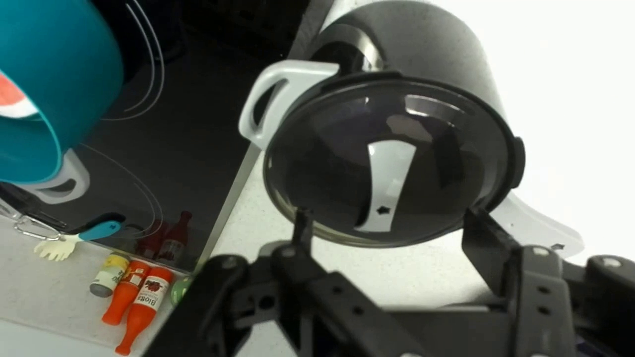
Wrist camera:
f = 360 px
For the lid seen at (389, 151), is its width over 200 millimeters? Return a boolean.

false

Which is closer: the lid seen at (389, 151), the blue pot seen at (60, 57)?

lid

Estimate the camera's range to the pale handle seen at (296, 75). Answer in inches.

5.7

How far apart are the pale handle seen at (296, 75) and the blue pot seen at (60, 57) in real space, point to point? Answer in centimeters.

13.0

